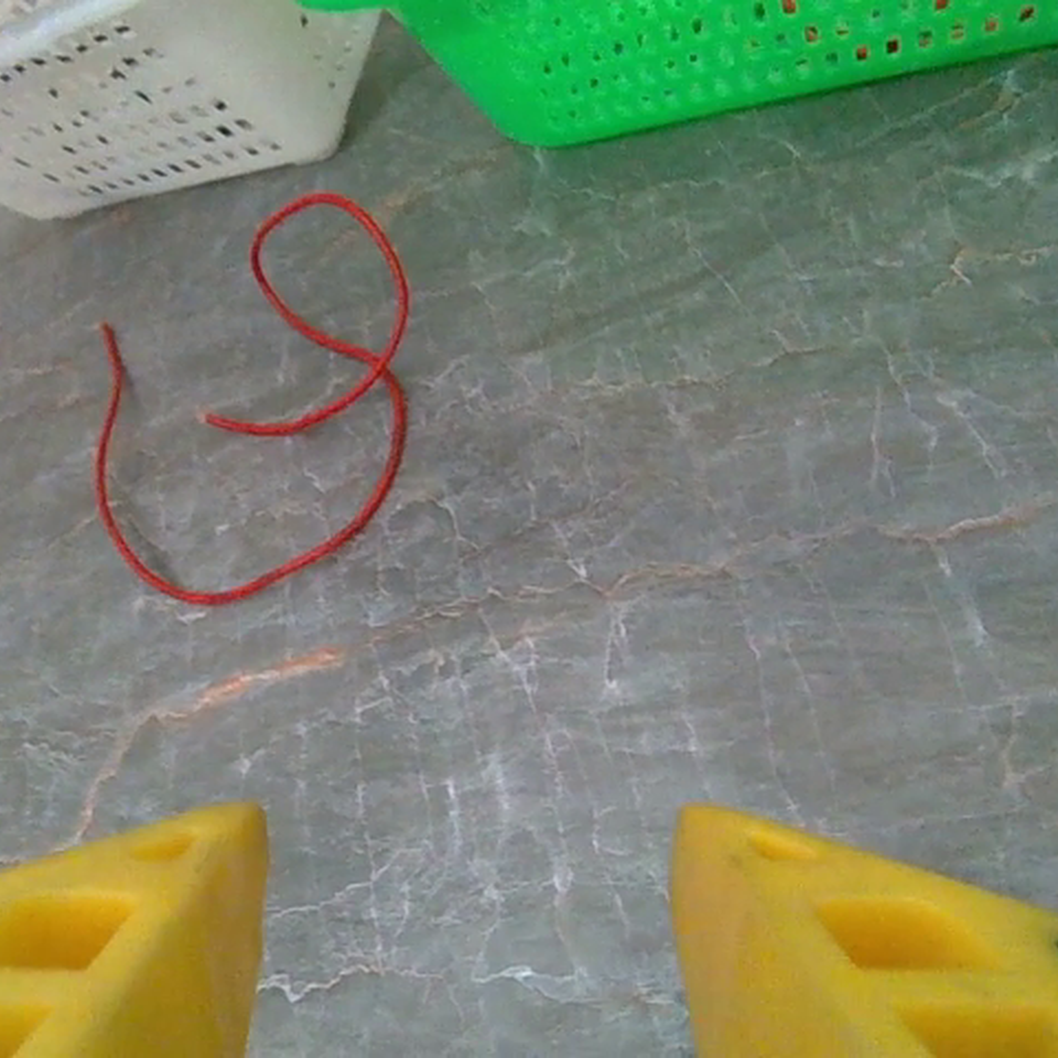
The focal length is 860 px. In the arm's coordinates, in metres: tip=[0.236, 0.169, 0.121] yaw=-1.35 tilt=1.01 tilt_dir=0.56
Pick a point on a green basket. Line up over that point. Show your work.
Green basket: at (560, 71)
Where the gripper would land: (716, 897)
Gap right in the image ≈ -0.005 m
Gap up in the image ≈ 0.209 m
Image right, in the arm's axes = (cos(yaw), sin(yaw)) = (cos(-1.35), sin(-1.35)) = (0.219, -0.976)
Image up, in the arm's axes = (-sin(yaw), cos(yaw)) = (0.976, 0.219)
Move = gap right · image right + gap up · image up = -0.005 · (0.219, -0.976) + 0.209 · (0.976, 0.219) = (0.203, 0.051) m
Target = tip + move = (0.236, 0.169) + (0.203, 0.051) = (0.439, 0.220) m
Distance to move = √(0.203² + 0.051²) = 0.209 m
Already lined up (within 0.02 m)? 0.209 ≥ 0.02, so no
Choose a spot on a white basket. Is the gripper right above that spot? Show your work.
White basket: at (51, 109)
Where the gripper would land: (716, 897)
Gap right in the image ≈ -0.192 m
Gap up in the image ≈ 0.269 m
Image right, in the arm's axes = (cos(yaw), sin(yaw)) = (cos(-1.35), sin(-1.35)) = (0.219, -0.976)
Image up, in the arm's axes = (-sin(yaw), cos(yaw)) = (0.976, 0.219)
Move = gap right · image right + gap up · image up = -0.192 · (0.219, -0.976) + 0.269 · (0.976, 0.219) = (0.220, 0.246) m
Target = tip + move = (0.236, 0.169) + (0.220, 0.246) = (0.456, 0.415) m
Distance to move = √(0.220² + 0.246²) = 0.330 m
Lined up (within 0.02 m)? 0.330 ≥ 0.02, so no
